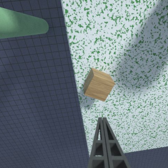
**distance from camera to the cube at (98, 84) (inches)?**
Approximately 6.2 inches.

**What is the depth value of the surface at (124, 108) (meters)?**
Approximately 0.223 meters.

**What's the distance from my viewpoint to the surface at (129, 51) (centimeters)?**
Approximately 17.0 centimeters.

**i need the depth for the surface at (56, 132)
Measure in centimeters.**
Approximately 121.5 centimeters.

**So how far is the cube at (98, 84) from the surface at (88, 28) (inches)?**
Approximately 3.2 inches.

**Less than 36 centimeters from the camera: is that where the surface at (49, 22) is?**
No.

